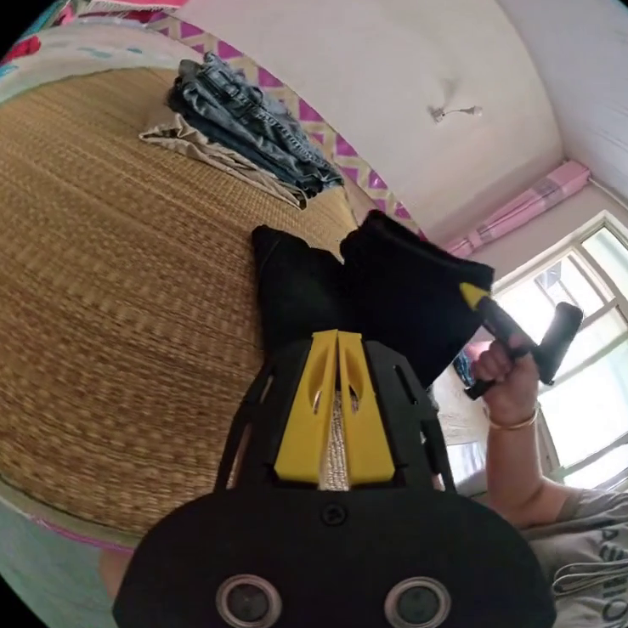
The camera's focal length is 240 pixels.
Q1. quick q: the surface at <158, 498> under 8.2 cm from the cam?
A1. no

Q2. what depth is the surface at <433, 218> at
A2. It's 213.4 cm away.

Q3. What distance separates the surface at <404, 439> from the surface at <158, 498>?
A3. They're about 15.5 cm apart.

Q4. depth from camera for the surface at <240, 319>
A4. Somewhere near 24.5 cm.

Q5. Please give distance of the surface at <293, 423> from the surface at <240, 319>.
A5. About 18.7 cm apart.

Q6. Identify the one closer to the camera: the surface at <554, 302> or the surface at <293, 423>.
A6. The surface at <293, 423>, it seems.

